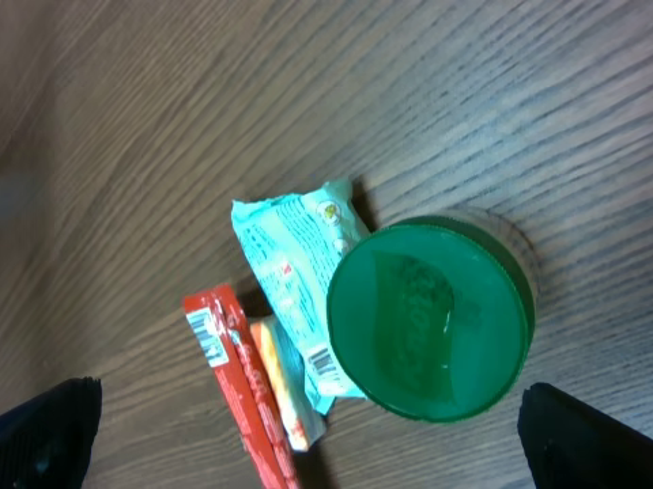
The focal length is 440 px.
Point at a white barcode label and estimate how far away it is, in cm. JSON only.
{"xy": [199, 318], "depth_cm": 24.8}
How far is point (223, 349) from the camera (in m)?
0.24
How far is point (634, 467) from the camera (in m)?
0.06
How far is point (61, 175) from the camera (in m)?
0.36
